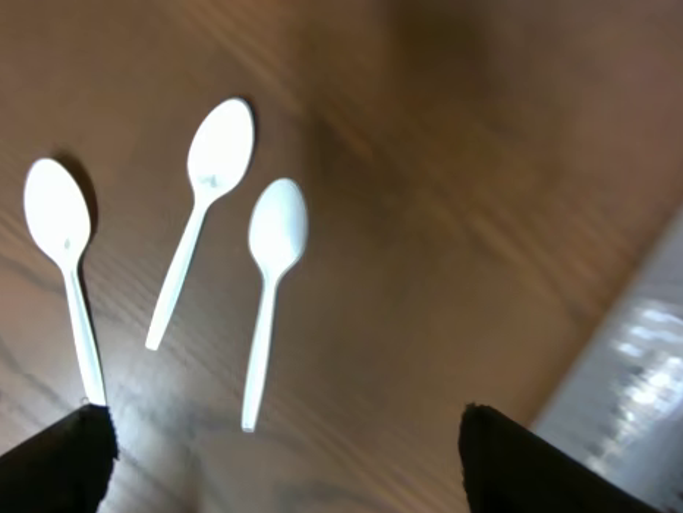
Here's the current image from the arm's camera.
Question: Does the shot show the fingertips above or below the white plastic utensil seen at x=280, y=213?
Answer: below

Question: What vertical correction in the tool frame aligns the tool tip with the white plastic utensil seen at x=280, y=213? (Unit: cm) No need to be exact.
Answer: down 4

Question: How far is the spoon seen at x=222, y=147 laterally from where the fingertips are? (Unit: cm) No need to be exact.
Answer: left 4

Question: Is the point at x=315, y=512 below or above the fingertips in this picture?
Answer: below

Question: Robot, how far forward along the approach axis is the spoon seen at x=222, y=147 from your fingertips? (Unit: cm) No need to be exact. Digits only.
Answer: 23

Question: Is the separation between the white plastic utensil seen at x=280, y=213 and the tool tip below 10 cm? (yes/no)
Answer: no

